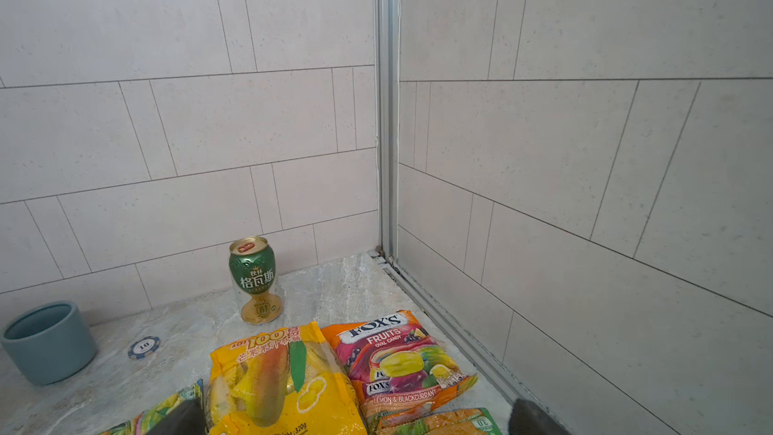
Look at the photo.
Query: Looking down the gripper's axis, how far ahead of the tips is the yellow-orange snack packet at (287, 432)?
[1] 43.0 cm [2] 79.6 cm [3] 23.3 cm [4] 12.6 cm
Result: 4
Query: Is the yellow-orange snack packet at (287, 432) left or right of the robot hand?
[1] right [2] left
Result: 2
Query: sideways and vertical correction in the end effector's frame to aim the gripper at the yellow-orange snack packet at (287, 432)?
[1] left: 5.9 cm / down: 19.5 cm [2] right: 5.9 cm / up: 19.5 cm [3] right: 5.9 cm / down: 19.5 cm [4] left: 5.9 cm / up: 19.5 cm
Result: 1
